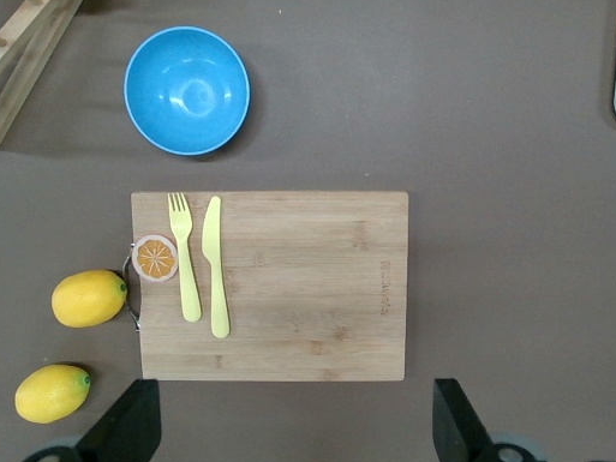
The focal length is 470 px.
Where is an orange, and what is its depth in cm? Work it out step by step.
Position in the image: (153, 257)
Endpoints: (154, 234), (154, 281)
Span in pixels = 281 - 234 = 47 px
True span ~ 5.7 cm
Distance from the camera = focal length * true span / span in pixels = 470 * 5.7 / 47 = 57.0 cm
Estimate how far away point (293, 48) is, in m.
0.539
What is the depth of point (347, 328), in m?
0.569
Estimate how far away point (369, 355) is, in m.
0.573
